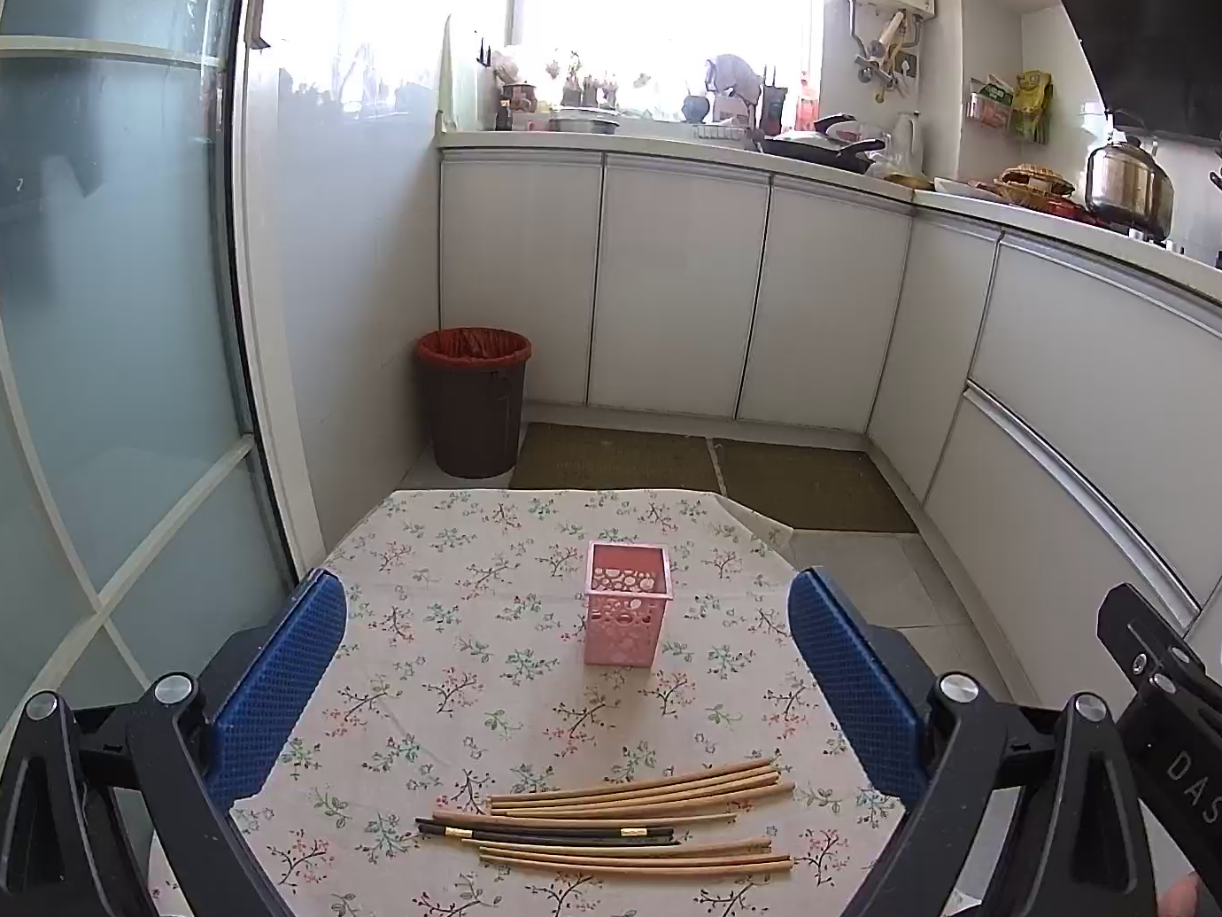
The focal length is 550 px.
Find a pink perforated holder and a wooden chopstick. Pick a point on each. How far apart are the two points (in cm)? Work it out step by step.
Pink perforated holder: pixel (616, 629), depth ≈ 47.1 cm
Wooden chopstick: pixel (725, 769), depth ≈ 38.2 cm
Offset across the image ≈ 13.8 cm
Depth offset = 47.1 − 38.2 = 8.9 cm
Total distance = √(offset across the image² + depth offset²) = √(13.8² + 8.9²) = 16.4 cm
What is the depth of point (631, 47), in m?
1.561
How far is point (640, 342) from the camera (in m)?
1.362
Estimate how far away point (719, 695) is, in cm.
46.2
